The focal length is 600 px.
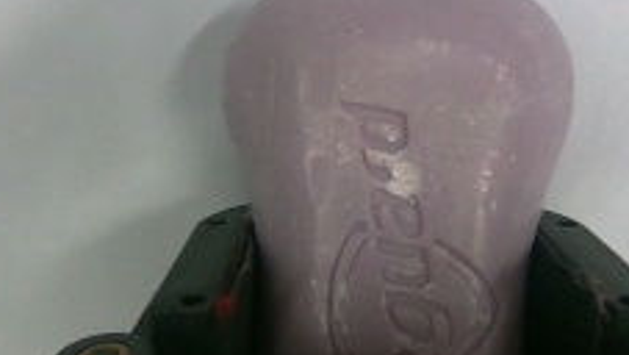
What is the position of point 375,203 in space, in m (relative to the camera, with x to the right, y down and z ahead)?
(0.008, 0.003, 0.077)

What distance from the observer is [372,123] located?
0.255 feet

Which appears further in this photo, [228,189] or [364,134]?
[228,189]

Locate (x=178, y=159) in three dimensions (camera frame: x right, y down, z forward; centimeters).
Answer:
(-2.5, -0.3, 11.2)

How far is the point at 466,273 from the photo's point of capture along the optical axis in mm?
77

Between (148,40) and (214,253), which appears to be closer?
(214,253)

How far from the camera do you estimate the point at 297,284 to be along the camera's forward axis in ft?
0.261

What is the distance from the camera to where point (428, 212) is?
0.252ft

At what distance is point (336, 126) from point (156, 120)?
0.046m

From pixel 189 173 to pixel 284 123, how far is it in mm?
38

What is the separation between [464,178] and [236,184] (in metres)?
0.049

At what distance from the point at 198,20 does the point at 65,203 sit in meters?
0.042

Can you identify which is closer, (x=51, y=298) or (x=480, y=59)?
(x=480, y=59)

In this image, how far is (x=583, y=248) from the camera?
0.269 feet

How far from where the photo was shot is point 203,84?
0.110 meters

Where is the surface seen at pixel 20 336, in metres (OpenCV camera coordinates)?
(-0.058, 0.031, 0.117)

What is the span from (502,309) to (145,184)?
6.8 cm

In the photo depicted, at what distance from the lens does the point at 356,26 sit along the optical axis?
0.265ft

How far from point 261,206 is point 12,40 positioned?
0.060 meters

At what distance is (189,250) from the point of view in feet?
0.276

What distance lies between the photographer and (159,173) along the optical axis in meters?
0.112
